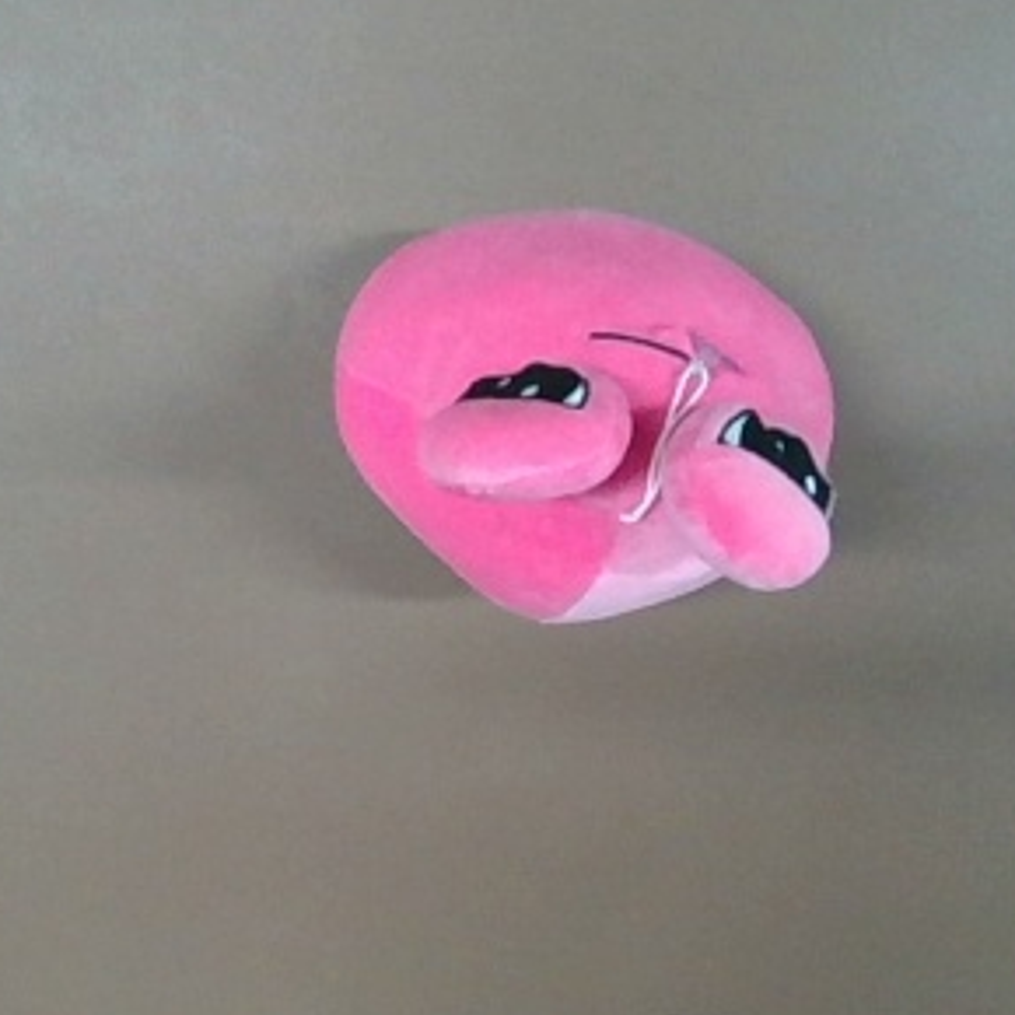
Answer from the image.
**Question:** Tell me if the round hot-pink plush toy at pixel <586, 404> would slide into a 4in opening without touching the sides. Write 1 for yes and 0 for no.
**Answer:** 0

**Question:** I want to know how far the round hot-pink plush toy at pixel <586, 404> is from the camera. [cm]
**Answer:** 39.2

